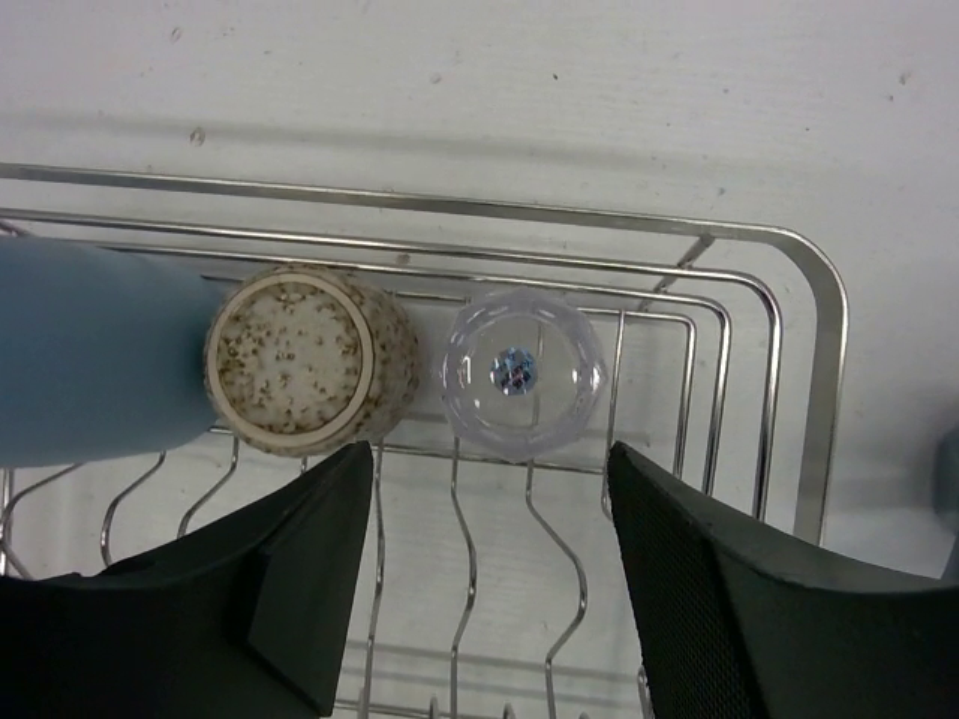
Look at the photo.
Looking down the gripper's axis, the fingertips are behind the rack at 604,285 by 11 cm.
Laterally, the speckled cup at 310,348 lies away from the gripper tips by 6 cm left.
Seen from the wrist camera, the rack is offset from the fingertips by 5 cm right.
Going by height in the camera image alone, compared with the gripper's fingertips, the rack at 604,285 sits higher.
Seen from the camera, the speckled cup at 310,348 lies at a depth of 20 cm.
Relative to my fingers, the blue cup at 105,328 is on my left.
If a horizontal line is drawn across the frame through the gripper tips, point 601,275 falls above it.
